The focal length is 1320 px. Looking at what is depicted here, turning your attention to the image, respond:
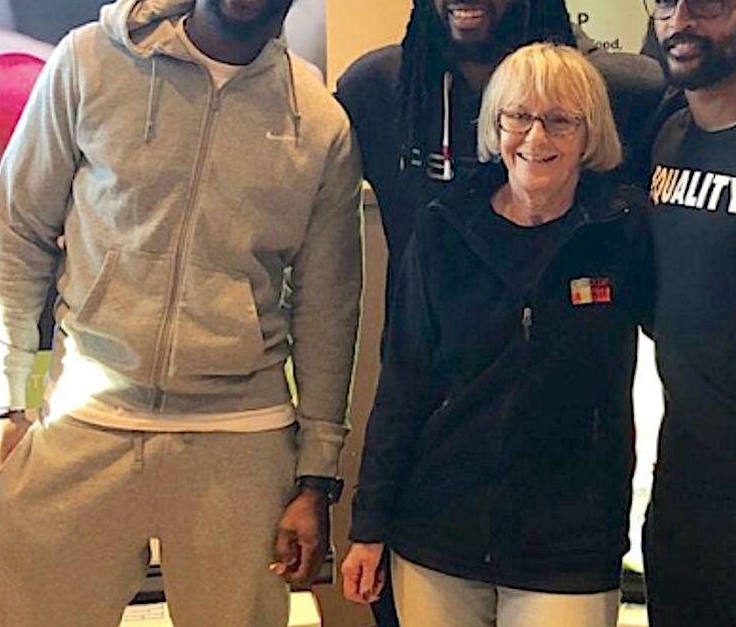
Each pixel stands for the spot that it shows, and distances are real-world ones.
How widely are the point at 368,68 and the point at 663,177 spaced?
51 cm

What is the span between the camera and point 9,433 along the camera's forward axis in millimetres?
1886

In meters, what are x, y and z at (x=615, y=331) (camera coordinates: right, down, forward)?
(0.32, 0.02, 1.68)

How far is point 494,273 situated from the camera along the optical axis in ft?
5.48

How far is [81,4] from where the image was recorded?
2.28 metres

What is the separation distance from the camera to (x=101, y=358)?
178cm

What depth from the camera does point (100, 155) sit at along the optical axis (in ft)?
5.72

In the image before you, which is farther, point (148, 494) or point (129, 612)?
point (129, 612)

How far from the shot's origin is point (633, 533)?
2588mm

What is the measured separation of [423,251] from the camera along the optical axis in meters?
1.74

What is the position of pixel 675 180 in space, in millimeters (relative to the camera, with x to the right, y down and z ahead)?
(394, -170, 1677)

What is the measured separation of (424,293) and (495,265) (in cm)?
11

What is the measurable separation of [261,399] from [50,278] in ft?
1.18

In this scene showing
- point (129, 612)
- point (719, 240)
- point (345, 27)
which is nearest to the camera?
point (719, 240)

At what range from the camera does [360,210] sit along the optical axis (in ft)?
6.35

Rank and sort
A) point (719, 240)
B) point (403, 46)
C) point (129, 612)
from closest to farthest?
1. point (719, 240)
2. point (403, 46)
3. point (129, 612)

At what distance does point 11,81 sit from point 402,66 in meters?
0.74

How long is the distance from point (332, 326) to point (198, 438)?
25 cm

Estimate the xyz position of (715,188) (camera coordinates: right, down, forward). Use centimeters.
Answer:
(43, -15, 161)

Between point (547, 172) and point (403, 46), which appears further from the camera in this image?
point (403, 46)

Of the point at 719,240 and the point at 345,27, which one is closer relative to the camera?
the point at 719,240

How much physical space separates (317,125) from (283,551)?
58 centimetres

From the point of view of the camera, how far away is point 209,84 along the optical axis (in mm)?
1754
